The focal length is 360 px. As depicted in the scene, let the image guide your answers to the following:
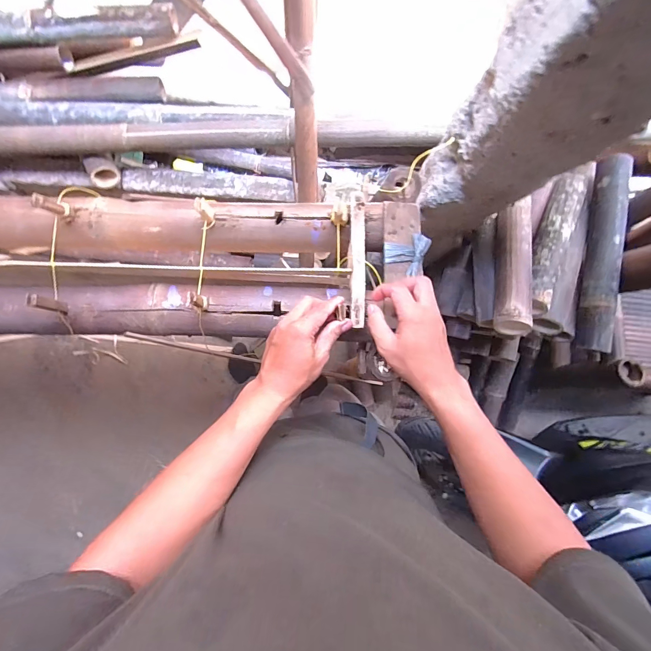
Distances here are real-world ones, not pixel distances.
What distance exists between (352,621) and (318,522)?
9.2cm

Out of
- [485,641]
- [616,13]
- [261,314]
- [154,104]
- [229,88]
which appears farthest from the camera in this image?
[229,88]

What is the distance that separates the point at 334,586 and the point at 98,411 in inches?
62.98

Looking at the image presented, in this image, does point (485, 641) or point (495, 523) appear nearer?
point (485, 641)

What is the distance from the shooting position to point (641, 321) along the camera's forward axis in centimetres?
121.6

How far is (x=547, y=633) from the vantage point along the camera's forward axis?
201 mm

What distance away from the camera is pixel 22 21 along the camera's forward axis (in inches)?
35.60

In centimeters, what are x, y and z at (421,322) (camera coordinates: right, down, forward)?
(10.8, -0.4, 40.0)

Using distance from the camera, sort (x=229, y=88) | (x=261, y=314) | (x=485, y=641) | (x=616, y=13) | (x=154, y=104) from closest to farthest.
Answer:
(x=485, y=641)
(x=616, y=13)
(x=261, y=314)
(x=154, y=104)
(x=229, y=88)

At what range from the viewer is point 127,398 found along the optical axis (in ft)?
4.904

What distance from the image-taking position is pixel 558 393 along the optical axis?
52.33 inches

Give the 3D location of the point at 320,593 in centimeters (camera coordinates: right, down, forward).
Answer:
(-0.3, 16.4, 21.9)

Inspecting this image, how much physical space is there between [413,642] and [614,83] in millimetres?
512

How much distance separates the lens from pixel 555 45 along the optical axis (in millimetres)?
337

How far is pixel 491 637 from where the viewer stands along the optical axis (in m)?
0.190

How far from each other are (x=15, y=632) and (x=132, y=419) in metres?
1.444

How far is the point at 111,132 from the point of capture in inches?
37.83

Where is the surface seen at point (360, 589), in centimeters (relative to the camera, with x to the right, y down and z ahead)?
(2.2, 16.3, 22.0)

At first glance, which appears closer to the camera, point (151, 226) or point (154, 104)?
point (151, 226)

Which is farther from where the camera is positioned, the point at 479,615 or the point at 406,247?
the point at 406,247

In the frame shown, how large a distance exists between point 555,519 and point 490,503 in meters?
0.061

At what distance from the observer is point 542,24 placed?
14.04 inches

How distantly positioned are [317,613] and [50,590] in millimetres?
219
